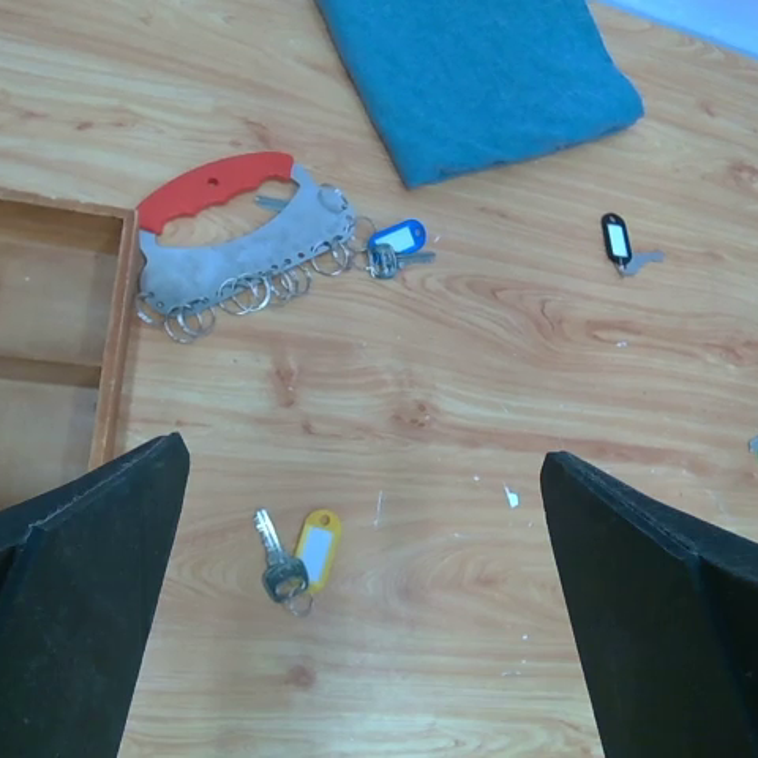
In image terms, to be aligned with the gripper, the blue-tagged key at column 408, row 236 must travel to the left.
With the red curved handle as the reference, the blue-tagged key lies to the right in the picture.
